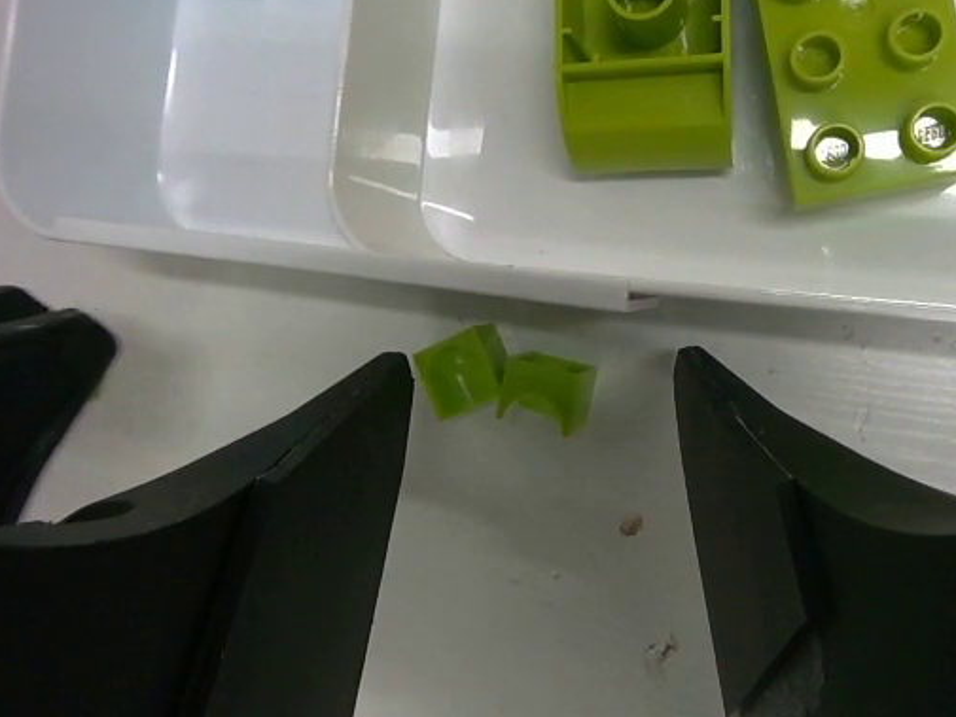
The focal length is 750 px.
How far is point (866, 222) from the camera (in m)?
0.145
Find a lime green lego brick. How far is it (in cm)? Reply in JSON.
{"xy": [864, 46], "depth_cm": 12.6}
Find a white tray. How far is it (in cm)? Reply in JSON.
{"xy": [171, 99], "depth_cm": 18.7}
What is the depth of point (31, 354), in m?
0.133
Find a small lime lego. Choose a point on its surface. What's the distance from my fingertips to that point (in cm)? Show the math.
Where the fingertips would meet: pixel (541, 367), depth ≈ 14.9 cm
Small lime lego: pixel (460, 369), depth ≈ 15.8 cm
Forward = object depth − fingertip depth = 15.8 − 14.9 = 0.9 cm
Right of the fingertips ≈ -1.7 cm
Down from the fingertips ≈ 0.2 cm
Total distance = √(forward² + right² + down²) = √(0.9² + (-1.7)² + 0.2²) = 1.9 cm
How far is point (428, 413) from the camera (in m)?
0.171
